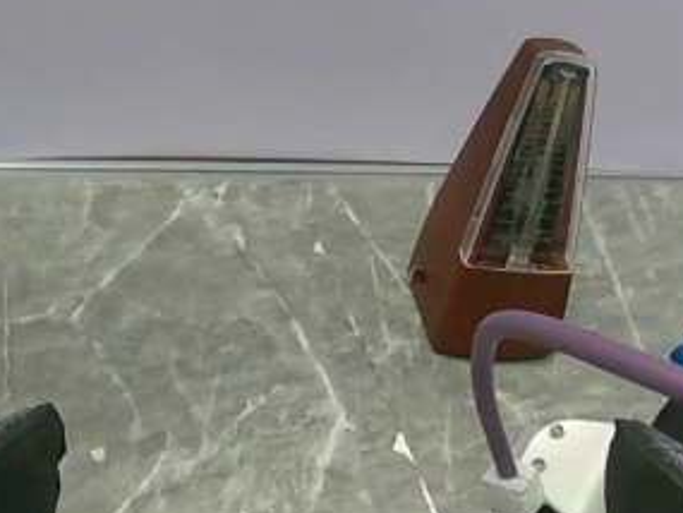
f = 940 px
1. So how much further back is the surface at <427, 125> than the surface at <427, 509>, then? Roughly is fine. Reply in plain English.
The range offset of the surface at <427, 125> beyond the surface at <427, 509> is 301 mm.
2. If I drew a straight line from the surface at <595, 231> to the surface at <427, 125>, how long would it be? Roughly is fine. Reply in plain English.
The segment joining the surface at <595, 231> and the surface at <427, 125> has a length of 171 mm.
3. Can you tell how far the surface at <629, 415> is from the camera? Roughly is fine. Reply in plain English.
In this image, the depth of the surface at <629, 415> is roughly 623 mm.
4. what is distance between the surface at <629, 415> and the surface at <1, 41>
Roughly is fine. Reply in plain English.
distance from the surface at <629, 415> to the surface at <1, 41> is roughly 514 mm
